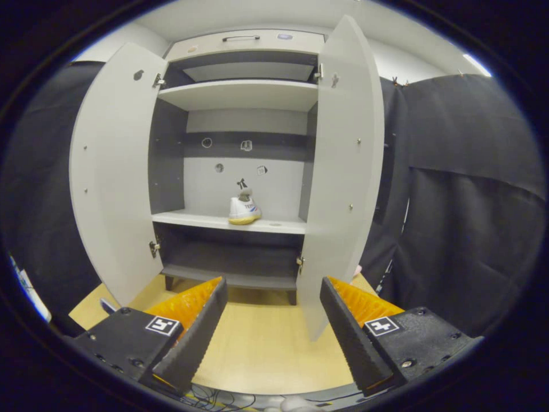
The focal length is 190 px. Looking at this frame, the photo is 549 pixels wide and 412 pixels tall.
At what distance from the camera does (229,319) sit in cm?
46.3

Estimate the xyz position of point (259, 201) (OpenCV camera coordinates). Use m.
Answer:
(-0.062, -0.020, 0.753)

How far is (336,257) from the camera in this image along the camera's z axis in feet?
0.912

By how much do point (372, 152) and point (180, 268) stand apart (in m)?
0.637

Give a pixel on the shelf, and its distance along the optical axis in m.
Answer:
[202,218], 0.520 m

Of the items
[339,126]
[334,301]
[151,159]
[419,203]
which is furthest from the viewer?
[419,203]

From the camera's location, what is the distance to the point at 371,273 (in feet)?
3.730

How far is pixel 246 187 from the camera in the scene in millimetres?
735

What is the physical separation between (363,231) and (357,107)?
0.658ft

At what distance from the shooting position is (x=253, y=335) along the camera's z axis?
1.326ft

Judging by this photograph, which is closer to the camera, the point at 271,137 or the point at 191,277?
the point at 191,277

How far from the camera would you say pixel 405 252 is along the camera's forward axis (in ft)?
3.194

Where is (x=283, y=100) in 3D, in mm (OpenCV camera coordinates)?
(33, -406, 527)

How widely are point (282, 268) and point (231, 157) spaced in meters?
0.519

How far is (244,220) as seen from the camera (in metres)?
0.490

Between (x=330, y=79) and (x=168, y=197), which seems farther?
(x=168, y=197)

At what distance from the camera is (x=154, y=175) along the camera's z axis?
1.582 feet

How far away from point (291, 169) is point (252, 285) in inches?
19.96
